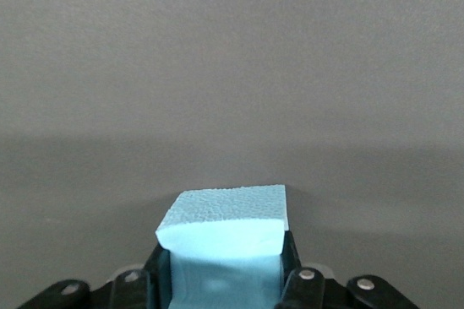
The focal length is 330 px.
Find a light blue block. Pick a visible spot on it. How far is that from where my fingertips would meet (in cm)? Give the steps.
Where the fingertips would meet: pixel (228, 262), depth ≈ 16.4 cm
Light blue block: pixel (223, 235), depth ≈ 13.4 cm
Ahead = object depth - fingertip depth = 13.4 - 16.4 = -3.0 cm
Right of the fingertips ≈ 0.0 cm
Down from the fingertips ≈ -2.2 cm
Distance = √(ahead² + right² + down²) = √((-3.0)² + 0.0² + (-2.2)²) = 3.7 cm
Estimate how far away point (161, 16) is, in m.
0.176
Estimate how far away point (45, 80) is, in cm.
18.5
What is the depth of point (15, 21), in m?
0.179
